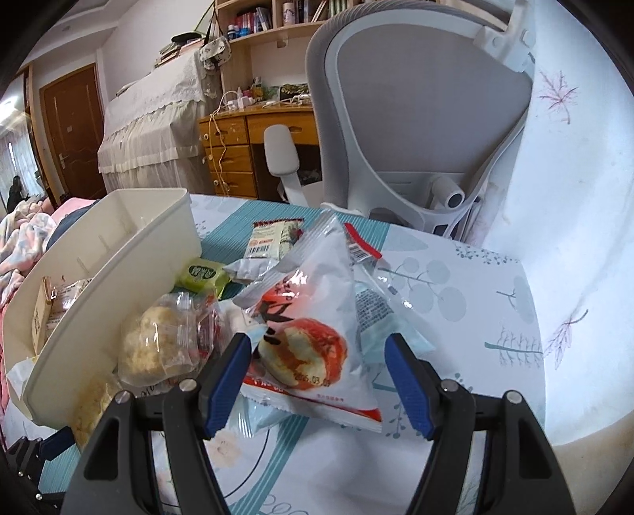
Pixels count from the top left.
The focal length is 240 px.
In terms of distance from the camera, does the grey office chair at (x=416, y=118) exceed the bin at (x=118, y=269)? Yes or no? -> yes
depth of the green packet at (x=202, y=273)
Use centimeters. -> The camera is 24.2 cm from the green packet at (x=202, y=273).
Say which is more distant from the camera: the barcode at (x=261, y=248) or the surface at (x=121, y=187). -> The surface at (x=121, y=187) is further away.
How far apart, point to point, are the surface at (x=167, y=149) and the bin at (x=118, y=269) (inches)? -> approx 53.5 in
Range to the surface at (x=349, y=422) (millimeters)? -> Roughly 104 mm.
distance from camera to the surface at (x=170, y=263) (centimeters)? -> 22.8 cm, roughly.
